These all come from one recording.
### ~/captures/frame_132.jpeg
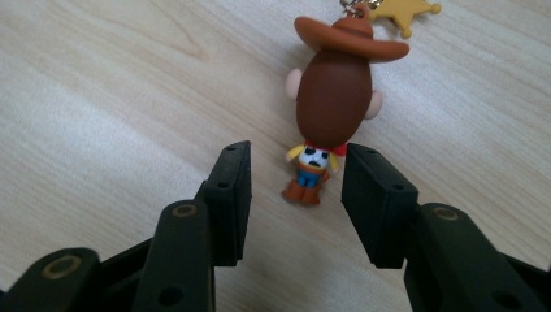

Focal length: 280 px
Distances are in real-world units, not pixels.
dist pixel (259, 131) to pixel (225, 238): 58 mm.
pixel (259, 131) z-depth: 122 mm.
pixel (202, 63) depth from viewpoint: 120 mm.
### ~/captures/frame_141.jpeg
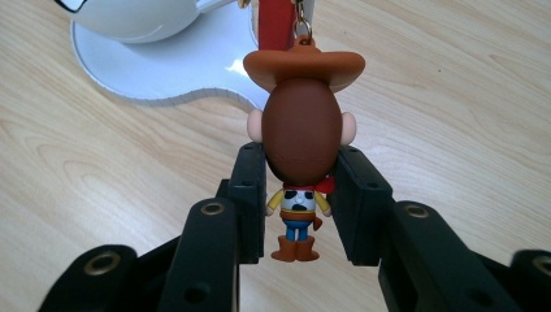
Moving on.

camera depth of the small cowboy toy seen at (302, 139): 92 mm.
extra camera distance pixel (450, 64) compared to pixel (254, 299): 45 mm.
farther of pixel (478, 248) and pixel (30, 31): Pixel (30, 31).
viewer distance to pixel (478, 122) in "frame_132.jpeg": 123 mm.
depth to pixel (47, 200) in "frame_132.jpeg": 122 mm.
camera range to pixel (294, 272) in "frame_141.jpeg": 222 mm.
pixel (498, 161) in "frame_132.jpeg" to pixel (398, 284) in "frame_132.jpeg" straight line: 70 mm.
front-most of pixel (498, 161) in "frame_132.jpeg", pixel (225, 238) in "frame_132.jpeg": Pixel (225, 238) in "frame_132.jpeg".
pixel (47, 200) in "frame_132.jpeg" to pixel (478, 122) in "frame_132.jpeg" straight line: 191 mm.
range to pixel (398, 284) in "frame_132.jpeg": 126 mm.
